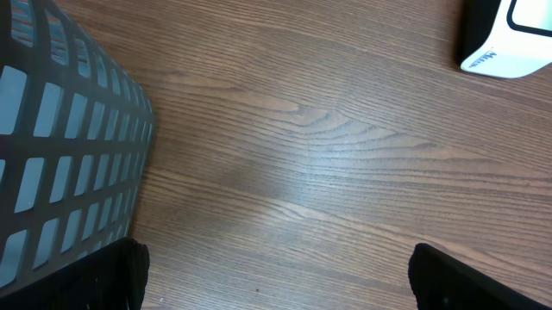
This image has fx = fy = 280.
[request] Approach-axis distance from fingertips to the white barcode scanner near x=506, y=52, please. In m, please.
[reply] 0.260 m
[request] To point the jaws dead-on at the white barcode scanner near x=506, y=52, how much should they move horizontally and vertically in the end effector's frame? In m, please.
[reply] right: 0.258 m, up: 0.040 m
